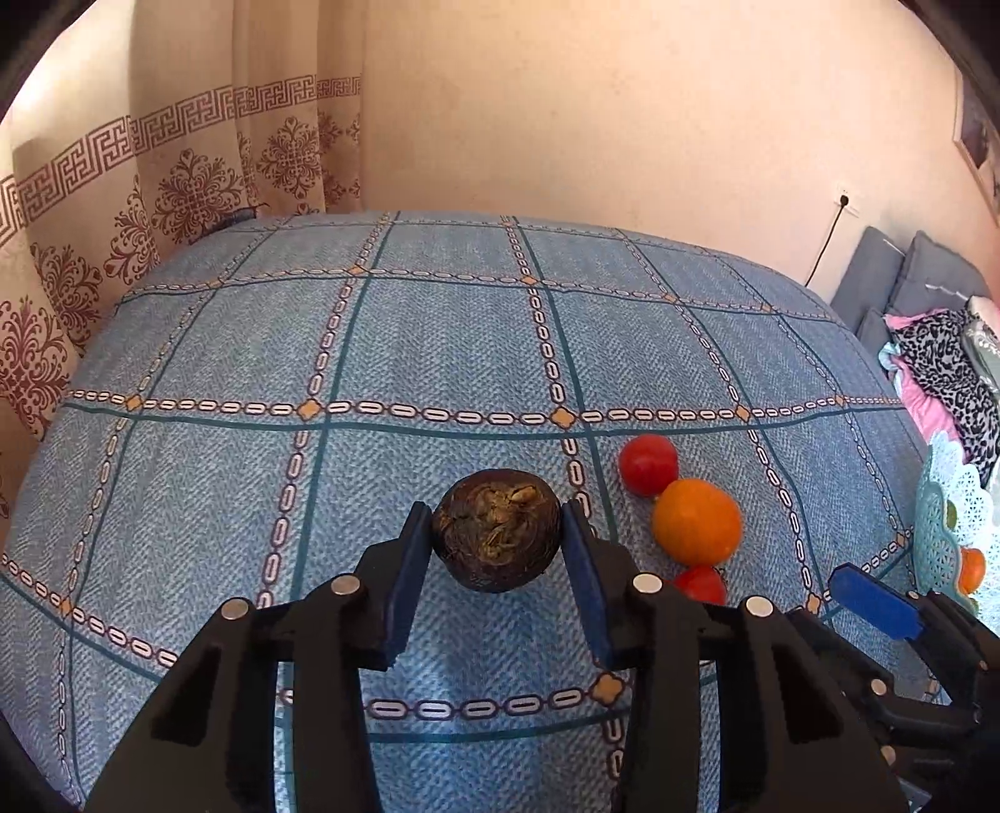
In terms of actual size, which is smaller: the dark brown fruit at (498,518) or the red cherry tomato at (647,461)?
a. the red cherry tomato
b. the dark brown fruit
a
In camera-relative terms, what left/right, up/down and forward/back movement carries the red cherry tomato at (647,461) to the position of the blue checked cloth at (297,379)?
a. 171mm left, 39mm down, 25mm forward
b. 171mm left, 39mm up, 25mm forward
c. 171mm right, 39mm up, 25mm forward
d. 171mm right, 39mm down, 25mm forward
b
which direction does the blue checked cloth at (297,379) need to be dragged to reach the dark brown fruit at (498,518), right or left?
a. left
b. right
b
